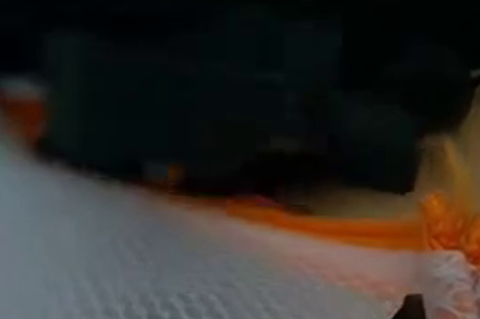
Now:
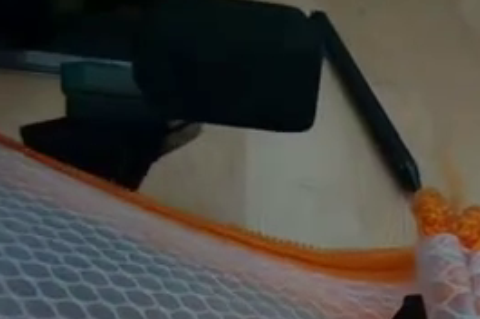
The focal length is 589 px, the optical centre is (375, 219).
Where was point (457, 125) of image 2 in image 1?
out of view
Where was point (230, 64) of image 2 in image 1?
moved
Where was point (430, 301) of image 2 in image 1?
on the gripper
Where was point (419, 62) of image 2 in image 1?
out of view
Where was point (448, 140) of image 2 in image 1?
out of view
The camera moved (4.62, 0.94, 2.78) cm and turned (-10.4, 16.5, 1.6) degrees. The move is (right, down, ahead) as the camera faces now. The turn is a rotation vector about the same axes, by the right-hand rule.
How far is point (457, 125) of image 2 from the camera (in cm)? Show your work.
In image 1: out of view, so can't triangulate
Depth by eye ≈ 28.2 cm
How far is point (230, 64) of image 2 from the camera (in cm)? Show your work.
In image 1: it moved, so can't triangulate
Depth by eye ≈ 14.8 cm
